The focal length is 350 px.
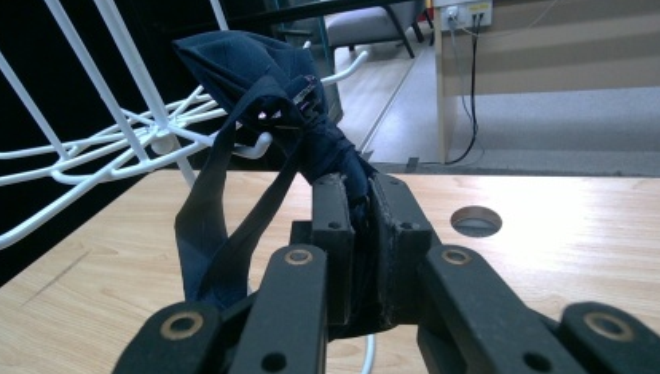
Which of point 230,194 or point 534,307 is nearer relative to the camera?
point 534,307

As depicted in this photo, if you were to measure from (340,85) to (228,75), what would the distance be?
290.9 cm

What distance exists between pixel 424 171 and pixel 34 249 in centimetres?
143.3

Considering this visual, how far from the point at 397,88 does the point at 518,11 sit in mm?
1399

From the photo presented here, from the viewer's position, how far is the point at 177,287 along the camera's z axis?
36.5cm

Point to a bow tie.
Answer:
[271, 83]

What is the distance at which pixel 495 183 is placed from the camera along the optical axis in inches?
15.73

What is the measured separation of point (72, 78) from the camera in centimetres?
104.2

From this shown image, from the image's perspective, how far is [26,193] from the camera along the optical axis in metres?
0.946

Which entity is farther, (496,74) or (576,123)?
(576,123)

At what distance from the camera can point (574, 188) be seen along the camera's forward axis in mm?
366

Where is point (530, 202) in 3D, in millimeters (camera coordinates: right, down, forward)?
(210, 17, 362)

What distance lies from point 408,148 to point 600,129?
0.844 meters

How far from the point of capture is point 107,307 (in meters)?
0.364

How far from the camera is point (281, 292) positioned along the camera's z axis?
61mm

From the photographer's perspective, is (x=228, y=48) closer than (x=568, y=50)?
Yes

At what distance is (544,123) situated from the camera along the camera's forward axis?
1685 mm

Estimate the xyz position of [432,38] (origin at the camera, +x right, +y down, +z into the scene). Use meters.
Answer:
(1.015, -1.465, 3.409)
